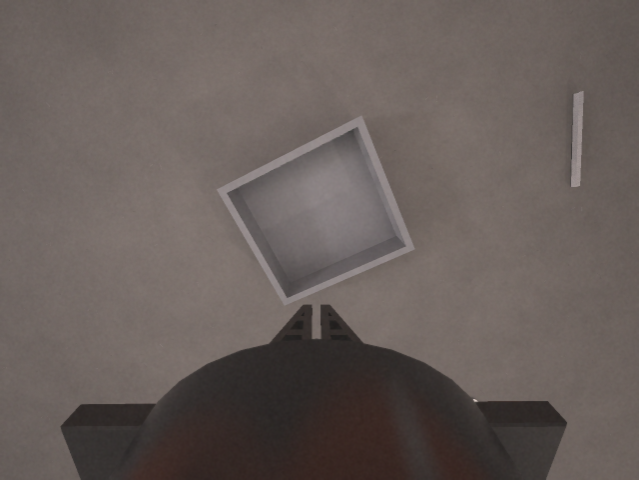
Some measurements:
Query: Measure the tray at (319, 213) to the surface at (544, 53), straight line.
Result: 208 millimetres
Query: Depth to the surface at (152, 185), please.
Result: Approximately 237 millimetres.
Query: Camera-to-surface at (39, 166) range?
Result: Estimated at 233 millimetres.
